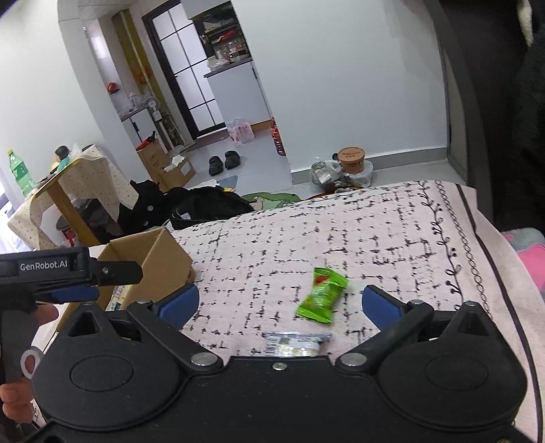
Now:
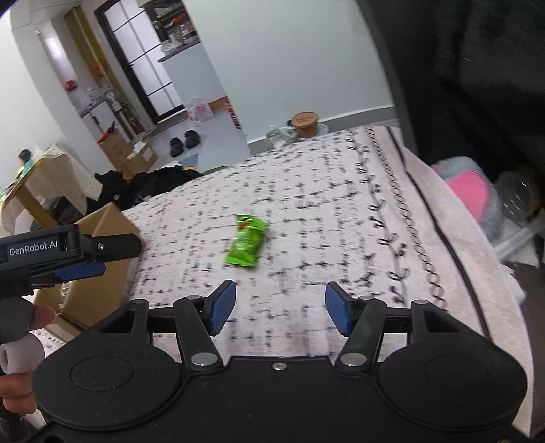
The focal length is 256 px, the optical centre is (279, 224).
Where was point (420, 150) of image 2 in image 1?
[494, 216]
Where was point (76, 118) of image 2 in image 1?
[117, 121]
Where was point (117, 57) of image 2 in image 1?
[161, 66]
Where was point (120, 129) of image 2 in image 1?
[160, 139]
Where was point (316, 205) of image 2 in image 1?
[392, 263]
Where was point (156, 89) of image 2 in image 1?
[199, 104]
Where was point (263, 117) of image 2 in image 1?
[309, 148]
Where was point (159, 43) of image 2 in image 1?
[205, 58]
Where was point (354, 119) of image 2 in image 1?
[399, 158]
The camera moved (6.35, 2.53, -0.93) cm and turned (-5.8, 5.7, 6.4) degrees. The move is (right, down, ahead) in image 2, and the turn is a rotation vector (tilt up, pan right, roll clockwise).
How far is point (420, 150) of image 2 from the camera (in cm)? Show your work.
In image 1: (494, 216)
Lens distortion: too large to triangulate
Depth ~ 23.7 cm
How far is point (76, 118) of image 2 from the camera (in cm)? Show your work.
In image 1: (117, 121)
Lens distortion: too large to triangulate
Depth ~ 127.4 cm
